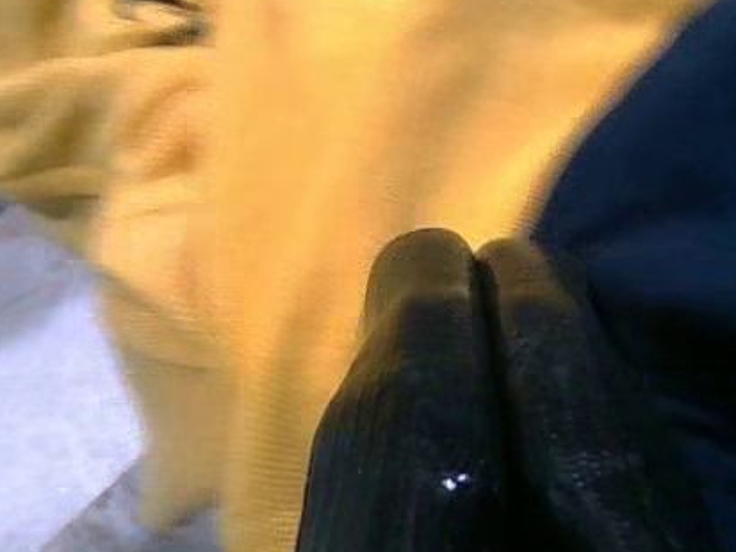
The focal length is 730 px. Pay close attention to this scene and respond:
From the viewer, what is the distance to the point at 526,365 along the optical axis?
0.216 ft

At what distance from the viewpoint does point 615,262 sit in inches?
3.54

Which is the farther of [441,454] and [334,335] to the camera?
[334,335]

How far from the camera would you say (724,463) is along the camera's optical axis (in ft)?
0.275

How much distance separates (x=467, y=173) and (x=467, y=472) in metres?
0.062

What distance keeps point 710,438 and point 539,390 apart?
0.034 metres

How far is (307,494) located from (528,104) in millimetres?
75

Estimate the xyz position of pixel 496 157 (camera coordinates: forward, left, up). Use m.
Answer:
(0.111, -0.020, 0.019)

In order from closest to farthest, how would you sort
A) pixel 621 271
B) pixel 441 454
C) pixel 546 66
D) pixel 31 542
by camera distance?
pixel 441 454 → pixel 621 271 → pixel 546 66 → pixel 31 542

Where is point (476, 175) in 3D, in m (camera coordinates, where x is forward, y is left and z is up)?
(0.109, -0.017, 0.015)

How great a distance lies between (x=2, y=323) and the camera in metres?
0.682

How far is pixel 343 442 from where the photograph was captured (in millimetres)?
61

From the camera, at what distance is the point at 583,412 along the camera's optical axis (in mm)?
61

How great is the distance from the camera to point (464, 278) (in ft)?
0.253

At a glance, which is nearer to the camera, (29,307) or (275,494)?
(275,494)

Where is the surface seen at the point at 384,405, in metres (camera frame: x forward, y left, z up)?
(0.061, -0.001, -0.011)

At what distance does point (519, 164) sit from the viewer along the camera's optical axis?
11.1 centimetres

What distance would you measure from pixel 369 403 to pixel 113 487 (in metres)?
0.631

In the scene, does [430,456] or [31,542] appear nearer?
[430,456]

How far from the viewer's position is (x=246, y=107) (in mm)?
117

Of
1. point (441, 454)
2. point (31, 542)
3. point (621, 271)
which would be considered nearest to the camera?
point (441, 454)

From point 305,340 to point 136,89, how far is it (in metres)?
0.070

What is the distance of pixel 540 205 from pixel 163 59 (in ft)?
0.262
